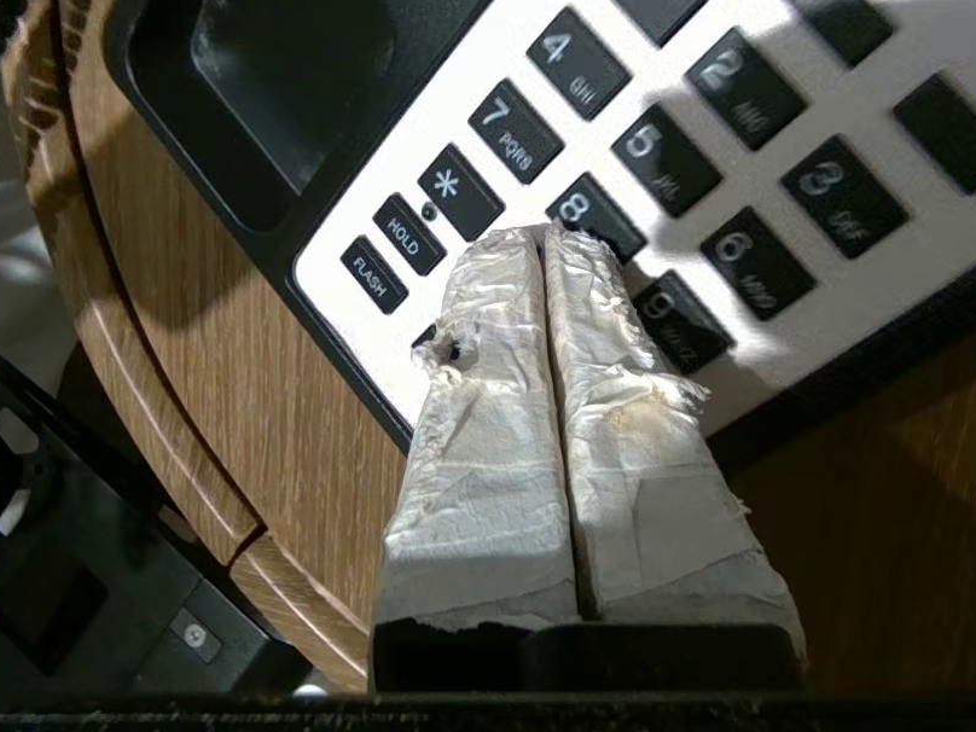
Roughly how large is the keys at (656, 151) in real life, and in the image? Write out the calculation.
Real size ≈ 1.5 cm
Edges: (633, 126), (699, 198)
Size in pixels = √((699 − 633)² + (198 − 126)²) = 98 px
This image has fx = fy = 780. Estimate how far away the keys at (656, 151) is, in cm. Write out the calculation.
Depth = focal length × real size ÷ size in pixels = 780 × 1.5 ÷ 98 = 11.9 cm
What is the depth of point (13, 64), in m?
0.222
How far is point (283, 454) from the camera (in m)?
0.215
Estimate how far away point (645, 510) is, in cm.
7.4
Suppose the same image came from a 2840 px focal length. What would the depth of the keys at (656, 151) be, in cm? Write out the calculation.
Depth = focal length × real size ÷ size in pixels = 2840 × 1.5 ÷ 98 = 43.5 cm
